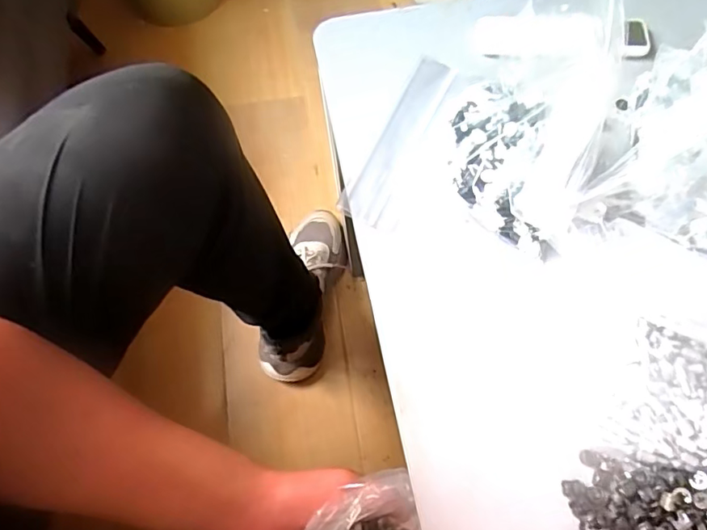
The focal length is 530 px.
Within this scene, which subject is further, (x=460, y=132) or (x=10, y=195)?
(x=460, y=132)

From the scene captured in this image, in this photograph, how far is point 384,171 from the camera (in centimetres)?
48.1

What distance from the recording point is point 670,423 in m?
0.359

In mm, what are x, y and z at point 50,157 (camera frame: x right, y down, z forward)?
(-214, -76, 386)

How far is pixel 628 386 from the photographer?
0.377 metres

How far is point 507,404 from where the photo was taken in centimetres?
41.2

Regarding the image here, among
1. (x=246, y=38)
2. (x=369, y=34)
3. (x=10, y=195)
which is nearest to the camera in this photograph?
(x=10, y=195)

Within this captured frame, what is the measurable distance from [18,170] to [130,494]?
242 mm

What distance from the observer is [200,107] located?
1.406ft

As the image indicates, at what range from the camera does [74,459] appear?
1.198 feet

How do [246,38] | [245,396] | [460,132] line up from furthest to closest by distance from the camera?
[246,38] → [245,396] → [460,132]

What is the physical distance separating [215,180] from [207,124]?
0.160 ft

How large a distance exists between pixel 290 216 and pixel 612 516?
2.642 feet

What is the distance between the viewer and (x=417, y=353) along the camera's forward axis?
440mm

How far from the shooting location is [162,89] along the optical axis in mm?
398

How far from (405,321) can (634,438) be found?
0.634 ft

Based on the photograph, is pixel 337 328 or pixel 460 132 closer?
pixel 460 132

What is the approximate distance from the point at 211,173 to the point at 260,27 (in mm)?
890

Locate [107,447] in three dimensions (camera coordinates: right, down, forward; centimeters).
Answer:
(-16.8, 12.6, 37.3)

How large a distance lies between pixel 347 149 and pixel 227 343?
15.18 inches

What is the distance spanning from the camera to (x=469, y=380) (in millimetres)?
426

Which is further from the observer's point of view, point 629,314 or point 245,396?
point 245,396

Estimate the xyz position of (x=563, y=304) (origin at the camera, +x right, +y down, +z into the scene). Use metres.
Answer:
(0.174, 0.033, 0.428)
